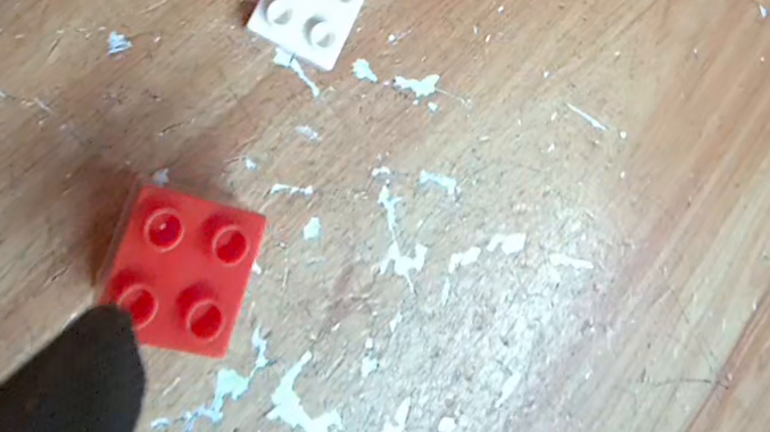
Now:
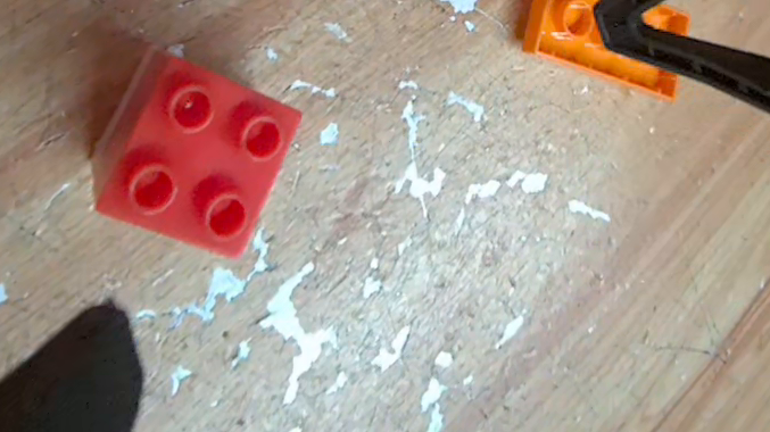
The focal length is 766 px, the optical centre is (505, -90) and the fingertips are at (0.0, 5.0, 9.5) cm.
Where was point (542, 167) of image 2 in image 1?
[519, 227]
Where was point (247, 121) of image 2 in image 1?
[215, 231]
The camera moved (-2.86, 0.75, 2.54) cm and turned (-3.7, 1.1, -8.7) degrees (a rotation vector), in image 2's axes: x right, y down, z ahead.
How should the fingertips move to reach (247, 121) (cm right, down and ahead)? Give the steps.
Same point in image 1: (215, 231)
Lens distortion: small
Without the rotation = (215, 231) rotated by (3.7, -1.1, 8.7) degrees = (164, 129)
Parallax in x = 164 - 247 = -83 px
Pixels from centre = 164 - 505 = -341 px
Depth = (focal length · move right - pixels from centre · move ahead) / parallax = (766 · (-2.86) - (-341) · 2.54) / (-83) = (-2190.76 - (-866.14)) / (-83) = -1324.62 / (-83) = 16.0 cm
Right of the camera ≈ -5.4 cm
Down from the camera ≈ 4.1 cm
Offset = (right, down, depth) - fingertips = (-5.4, 4.1, 16.0) - (0.0, 5.0, 9.5) = (-5.4, -0.9, 6.5) cm
Between the fingers? no
